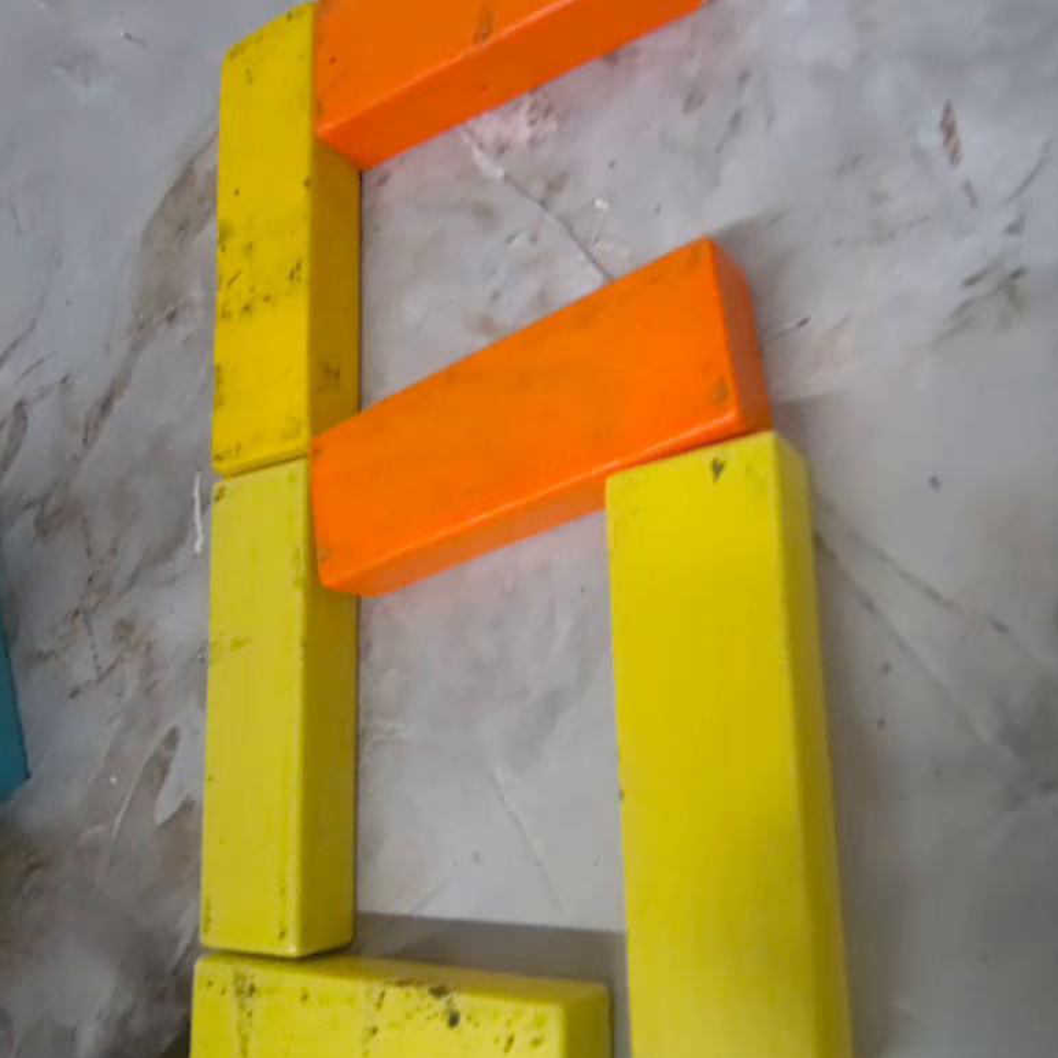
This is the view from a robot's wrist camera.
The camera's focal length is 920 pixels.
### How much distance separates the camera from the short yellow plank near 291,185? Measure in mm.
188 mm

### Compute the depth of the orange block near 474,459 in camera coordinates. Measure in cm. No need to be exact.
16 cm

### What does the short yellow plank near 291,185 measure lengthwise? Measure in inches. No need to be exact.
4 in

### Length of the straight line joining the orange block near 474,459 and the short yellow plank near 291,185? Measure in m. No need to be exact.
0.08 m

